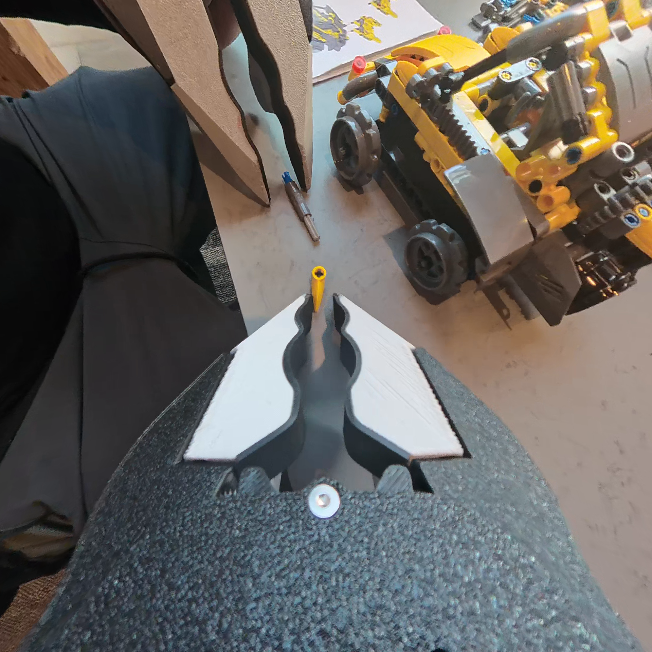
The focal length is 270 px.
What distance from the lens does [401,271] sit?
165 mm

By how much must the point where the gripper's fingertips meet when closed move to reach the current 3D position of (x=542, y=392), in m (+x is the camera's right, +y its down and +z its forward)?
(0.122, 0.051, 0.001)

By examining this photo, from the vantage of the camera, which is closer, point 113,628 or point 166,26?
point 113,628

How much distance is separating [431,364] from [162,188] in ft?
1.12

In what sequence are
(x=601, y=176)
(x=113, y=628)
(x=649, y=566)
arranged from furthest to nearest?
(x=649, y=566) → (x=601, y=176) → (x=113, y=628)

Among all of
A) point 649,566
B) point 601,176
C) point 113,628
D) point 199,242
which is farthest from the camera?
point 199,242

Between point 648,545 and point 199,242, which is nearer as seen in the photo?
point 648,545

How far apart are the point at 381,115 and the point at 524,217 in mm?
104

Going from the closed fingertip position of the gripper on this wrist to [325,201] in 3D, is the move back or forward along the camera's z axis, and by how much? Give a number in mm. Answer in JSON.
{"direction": "forward", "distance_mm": 19}

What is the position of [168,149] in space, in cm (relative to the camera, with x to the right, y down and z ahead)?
(-17.6, -19.7, 30.6)

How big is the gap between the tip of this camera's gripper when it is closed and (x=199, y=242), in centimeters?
32.0

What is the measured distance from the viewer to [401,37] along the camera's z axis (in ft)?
0.68

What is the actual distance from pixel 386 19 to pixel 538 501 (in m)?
0.32

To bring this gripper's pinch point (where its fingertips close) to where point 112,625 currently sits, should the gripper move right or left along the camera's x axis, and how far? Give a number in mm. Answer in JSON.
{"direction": "left", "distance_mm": 29}

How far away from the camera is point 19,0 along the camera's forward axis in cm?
19.5

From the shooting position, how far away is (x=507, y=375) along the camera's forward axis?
0.15m

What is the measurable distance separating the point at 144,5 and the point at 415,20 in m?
0.21

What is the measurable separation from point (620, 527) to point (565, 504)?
30 mm

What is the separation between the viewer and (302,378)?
0.478 feet

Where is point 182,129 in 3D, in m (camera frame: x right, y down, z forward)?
(-0.165, -0.226, 0.315)

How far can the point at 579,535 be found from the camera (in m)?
0.14

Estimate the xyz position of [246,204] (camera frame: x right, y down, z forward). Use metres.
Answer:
(-0.049, -0.074, 0.167)

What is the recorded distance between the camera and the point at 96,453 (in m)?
0.20

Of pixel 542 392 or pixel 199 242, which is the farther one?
pixel 199 242

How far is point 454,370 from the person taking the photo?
153 mm

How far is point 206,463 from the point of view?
0.205ft
